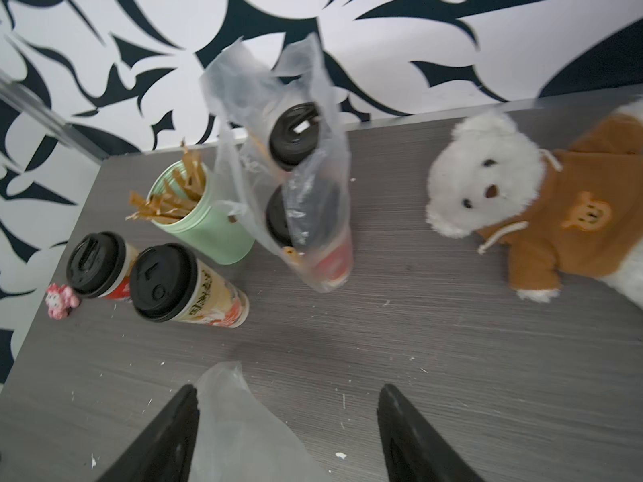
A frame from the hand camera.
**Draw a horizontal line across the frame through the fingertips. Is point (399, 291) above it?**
yes

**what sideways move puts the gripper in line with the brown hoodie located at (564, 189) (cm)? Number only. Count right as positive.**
28.9

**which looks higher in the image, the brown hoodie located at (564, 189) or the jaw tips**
the brown hoodie located at (564, 189)

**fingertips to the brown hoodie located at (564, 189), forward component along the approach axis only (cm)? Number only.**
22.2

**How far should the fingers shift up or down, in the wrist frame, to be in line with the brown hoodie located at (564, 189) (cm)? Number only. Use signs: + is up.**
0.7

